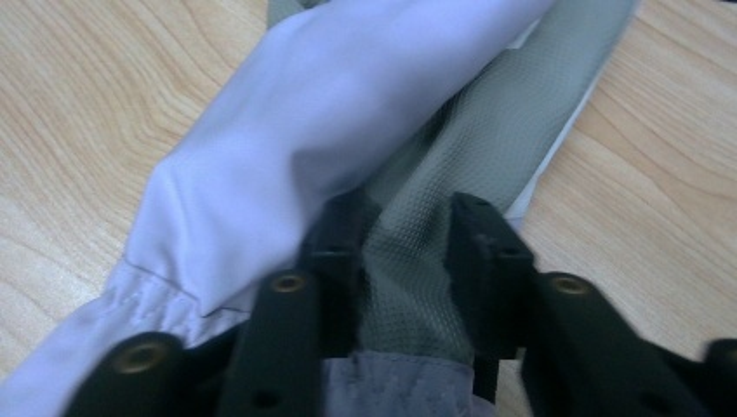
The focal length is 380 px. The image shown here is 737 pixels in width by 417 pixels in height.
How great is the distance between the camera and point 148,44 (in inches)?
5.42

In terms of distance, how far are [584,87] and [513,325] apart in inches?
3.59

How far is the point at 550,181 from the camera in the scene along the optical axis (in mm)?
123

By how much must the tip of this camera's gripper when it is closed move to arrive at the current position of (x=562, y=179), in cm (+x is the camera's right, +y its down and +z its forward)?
(5.7, -1.6, 1.5)

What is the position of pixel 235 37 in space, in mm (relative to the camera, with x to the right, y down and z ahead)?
(-49, -64, 140)

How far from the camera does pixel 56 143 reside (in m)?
0.125

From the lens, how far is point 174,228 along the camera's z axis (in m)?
0.085

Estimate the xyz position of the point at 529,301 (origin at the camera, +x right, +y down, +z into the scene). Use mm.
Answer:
(30, 18, 71)

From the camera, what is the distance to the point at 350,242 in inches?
2.91

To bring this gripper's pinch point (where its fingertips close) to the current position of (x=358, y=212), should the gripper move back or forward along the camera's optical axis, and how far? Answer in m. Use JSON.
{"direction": "back", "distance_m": 0.026}

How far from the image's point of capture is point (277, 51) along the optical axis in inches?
3.70

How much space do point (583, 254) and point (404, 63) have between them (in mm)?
84

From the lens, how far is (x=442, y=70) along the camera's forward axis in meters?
0.093

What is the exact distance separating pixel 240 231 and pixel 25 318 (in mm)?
81

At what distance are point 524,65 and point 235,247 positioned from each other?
98mm

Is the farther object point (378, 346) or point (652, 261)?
point (652, 261)

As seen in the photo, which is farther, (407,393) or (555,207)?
(555,207)

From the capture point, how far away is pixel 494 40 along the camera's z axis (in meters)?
0.098

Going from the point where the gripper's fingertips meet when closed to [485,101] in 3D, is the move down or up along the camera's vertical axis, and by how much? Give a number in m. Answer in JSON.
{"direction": "up", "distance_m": 0.037}

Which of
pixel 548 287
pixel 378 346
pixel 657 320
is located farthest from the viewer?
pixel 657 320

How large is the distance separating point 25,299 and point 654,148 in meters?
0.210

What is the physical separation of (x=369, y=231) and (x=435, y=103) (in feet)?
0.122

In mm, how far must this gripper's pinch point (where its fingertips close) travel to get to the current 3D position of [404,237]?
15

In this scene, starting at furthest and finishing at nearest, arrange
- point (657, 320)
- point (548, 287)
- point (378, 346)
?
1. point (657, 320)
2. point (378, 346)
3. point (548, 287)

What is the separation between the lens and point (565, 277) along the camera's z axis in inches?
2.80

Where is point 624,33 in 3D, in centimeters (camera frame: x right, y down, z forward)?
(10.2, -6.9, 14.9)

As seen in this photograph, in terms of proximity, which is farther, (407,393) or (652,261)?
(652,261)
